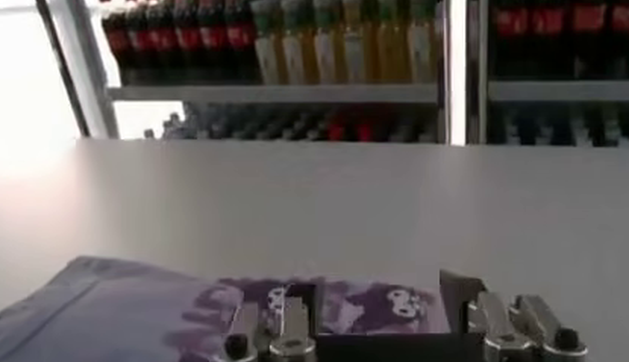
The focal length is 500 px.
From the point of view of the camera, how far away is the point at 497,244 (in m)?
0.377

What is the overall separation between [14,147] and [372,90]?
65.7 cm

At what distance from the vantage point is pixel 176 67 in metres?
1.296

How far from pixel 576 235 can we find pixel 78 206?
0.490 metres

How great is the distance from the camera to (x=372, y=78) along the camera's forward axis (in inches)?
43.45

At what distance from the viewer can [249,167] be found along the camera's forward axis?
1.940 feet

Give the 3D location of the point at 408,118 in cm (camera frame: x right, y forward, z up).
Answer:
(24.5, 126.7, 16.1)

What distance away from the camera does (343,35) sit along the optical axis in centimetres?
109.3

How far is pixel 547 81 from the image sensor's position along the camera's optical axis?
3.102 ft

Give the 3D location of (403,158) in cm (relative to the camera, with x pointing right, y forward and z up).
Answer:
(10.2, 55.5, 2.6)

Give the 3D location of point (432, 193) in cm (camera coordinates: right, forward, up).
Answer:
(11.4, 46.9, -1.2)

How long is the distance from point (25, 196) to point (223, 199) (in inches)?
9.67

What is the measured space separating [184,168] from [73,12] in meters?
1.811

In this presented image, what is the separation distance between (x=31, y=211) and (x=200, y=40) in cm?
77.0

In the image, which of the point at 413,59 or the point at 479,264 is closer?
the point at 479,264

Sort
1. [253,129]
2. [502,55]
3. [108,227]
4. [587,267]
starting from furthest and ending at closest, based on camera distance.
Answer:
[253,129], [502,55], [108,227], [587,267]

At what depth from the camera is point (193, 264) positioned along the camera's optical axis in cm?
41.7

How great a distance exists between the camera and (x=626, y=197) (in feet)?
1.351

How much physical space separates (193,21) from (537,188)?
0.993 meters

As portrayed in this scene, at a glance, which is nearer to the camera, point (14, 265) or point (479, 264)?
point (479, 264)

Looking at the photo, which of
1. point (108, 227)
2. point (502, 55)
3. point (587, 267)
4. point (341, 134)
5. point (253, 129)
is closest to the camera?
point (587, 267)

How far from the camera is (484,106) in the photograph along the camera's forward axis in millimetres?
954

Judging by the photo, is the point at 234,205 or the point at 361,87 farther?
the point at 361,87
